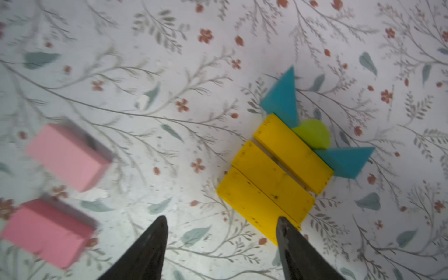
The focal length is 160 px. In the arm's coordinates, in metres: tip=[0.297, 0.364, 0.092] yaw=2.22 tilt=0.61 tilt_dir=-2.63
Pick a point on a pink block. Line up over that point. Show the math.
Pink block: pixel (70, 159)
Going straight down, the gripper lands at: (216, 199)
Gap right in the image ≈ -0.133 m
Gap up in the image ≈ 0.037 m
Image right, in the arm's axes = (cos(yaw), sin(yaw)) = (cos(2.22), sin(2.22)) = (-0.605, 0.797)
Image up, in the arm's axes = (-sin(yaw), cos(yaw)) = (-0.797, -0.605)
Move = gap right × image right + gap up × image up = -0.133 × (-0.605, 0.797) + 0.037 × (-0.797, -0.605) = (0.051, -0.128) m
Target = tip + move = (0.297, 0.364) + (0.051, -0.128) = (0.348, 0.236) m
Length of the move = √(0.051² + (-0.128)²) = 0.138 m
Lined up before the move (within 0.02 m)? 0.138 ≥ 0.02, so no
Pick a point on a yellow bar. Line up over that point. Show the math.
Yellow bar: pixel (277, 138)
Going straight down, the gripper lands at: (216, 199)
Gap right in the image ≈ 0.063 m
Gap up in the image ≈ 0.059 m
Image right, in the arm's axes = (cos(yaw), sin(yaw)) = (cos(2.22), sin(2.22)) = (-0.605, 0.797)
Image up, in the arm's axes = (-sin(yaw), cos(yaw)) = (-0.797, -0.605)
Move = gap right × image right + gap up × image up = 0.063 × (-0.605, 0.797) + 0.059 × (-0.797, -0.605) = (-0.085, 0.015) m
Target = tip + move = (0.297, 0.364) + (-0.085, 0.015) = (0.212, 0.379) m
Length of the move = √((-0.085)² + 0.015²) = 0.086 m
Lined up before the move (within 0.02 m)? 0.086 ≥ 0.02, so no
